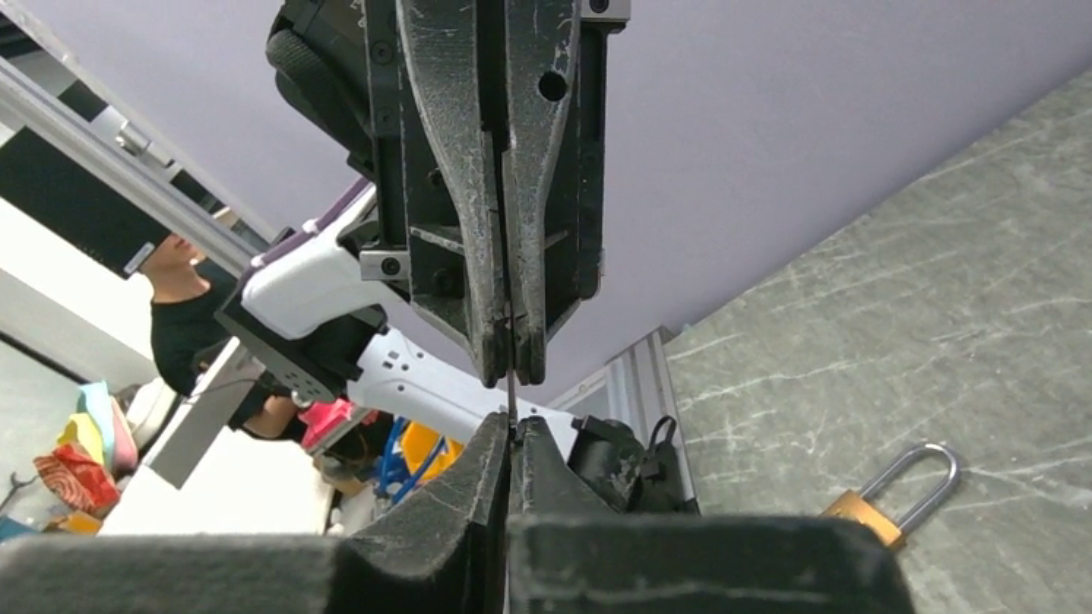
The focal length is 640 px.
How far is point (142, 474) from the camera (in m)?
2.548
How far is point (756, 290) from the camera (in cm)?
75.5
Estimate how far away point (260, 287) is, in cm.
46.4
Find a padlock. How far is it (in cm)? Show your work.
Location: (908, 522)
Opposite edges: (880, 474), (924, 519)
Size in pixels = sqrt((924 - 880)^2 + (519 - 474)^2) = 63 px
Real size: about 4.6 cm
Distance = focal length * real size / size in pixels = 640 * 4.6 / 63 = 46.7 cm
